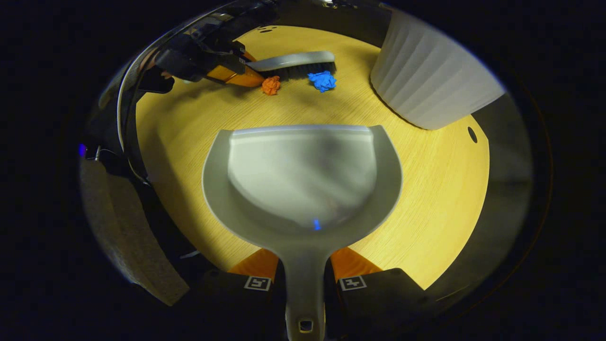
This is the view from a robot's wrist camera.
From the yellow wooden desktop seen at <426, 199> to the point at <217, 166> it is 0.327 metres.
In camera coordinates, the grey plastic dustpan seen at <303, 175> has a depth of 0.180 metres.
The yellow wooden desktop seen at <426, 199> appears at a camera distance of 0.197 metres.
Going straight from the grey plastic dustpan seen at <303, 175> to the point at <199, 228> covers 0.197 metres.
